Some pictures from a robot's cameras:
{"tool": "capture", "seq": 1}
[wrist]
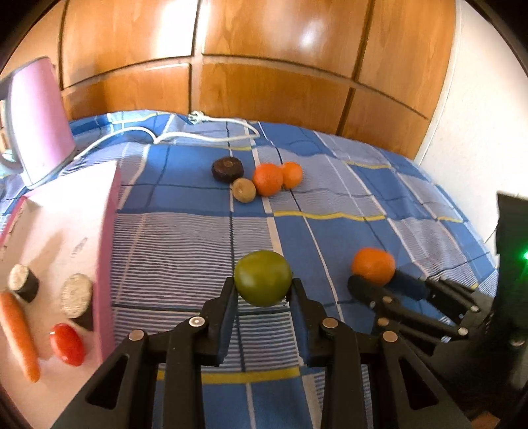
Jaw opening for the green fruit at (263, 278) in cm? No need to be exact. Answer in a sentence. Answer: A grasp on the green fruit at (263, 278) requires a jaw opening of about 3 cm.
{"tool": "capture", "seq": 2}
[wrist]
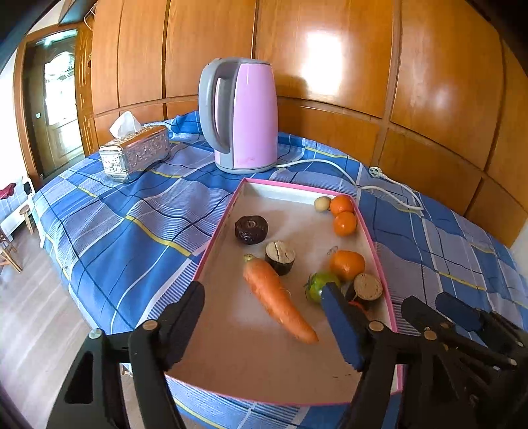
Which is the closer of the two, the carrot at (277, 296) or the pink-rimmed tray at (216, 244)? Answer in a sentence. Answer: Comparing the carrot at (277, 296) with the pink-rimmed tray at (216, 244), the nearer to the camera is the carrot.
